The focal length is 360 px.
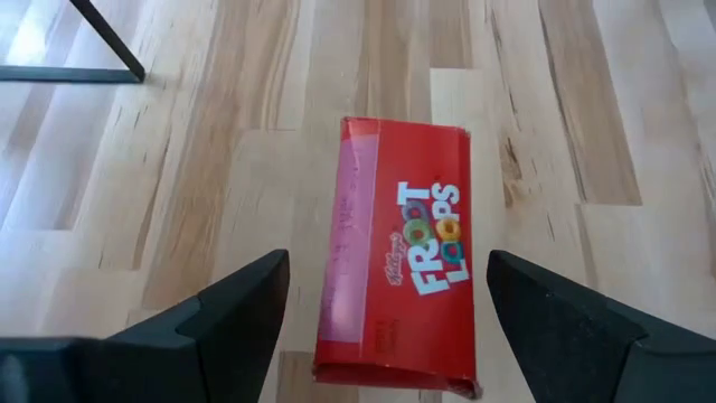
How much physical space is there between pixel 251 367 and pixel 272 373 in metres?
0.131

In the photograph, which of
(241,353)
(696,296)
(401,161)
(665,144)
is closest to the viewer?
(241,353)

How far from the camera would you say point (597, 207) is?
0.748ft

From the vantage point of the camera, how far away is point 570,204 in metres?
0.229

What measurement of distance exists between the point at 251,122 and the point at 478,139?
0.155m

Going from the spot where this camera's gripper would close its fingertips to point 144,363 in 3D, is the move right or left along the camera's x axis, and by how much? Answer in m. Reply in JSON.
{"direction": "left", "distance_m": 0.037}

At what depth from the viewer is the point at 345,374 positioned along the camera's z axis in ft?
0.283

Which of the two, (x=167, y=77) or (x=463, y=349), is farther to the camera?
(x=167, y=77)

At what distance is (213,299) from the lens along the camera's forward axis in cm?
7.2

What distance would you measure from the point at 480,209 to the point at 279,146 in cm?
13.7

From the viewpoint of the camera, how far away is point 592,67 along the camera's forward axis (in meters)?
0.266

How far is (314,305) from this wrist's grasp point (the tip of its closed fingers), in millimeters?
111

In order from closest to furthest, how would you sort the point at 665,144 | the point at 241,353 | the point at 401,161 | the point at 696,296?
the point at 241,353 → the point at 401,161 → the point at 696,296 → the point at 665,144

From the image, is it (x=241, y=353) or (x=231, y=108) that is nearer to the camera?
(x=241, y=353)

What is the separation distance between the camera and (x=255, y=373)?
0.082 meters

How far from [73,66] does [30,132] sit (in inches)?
2.25

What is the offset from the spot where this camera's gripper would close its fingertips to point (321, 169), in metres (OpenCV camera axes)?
(-0.035, -0.042, 0.126)

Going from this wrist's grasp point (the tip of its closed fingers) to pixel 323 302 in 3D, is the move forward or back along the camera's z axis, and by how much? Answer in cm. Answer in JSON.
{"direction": "back", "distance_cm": 1.9}

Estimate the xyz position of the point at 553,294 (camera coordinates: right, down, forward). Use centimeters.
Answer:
(4.1, 1.9, 7.6)

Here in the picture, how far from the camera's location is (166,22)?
277 millimetres

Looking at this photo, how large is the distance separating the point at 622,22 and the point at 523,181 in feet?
0.554

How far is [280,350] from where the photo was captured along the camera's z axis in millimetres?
199

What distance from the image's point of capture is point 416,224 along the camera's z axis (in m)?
0.095

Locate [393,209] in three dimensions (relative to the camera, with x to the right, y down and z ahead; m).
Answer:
(0.009, 0.001, 0.097)

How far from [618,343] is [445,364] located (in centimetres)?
3.6

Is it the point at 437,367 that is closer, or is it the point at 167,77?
the point at 437,367

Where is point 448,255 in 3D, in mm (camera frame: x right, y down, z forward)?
(22, 13, 92)
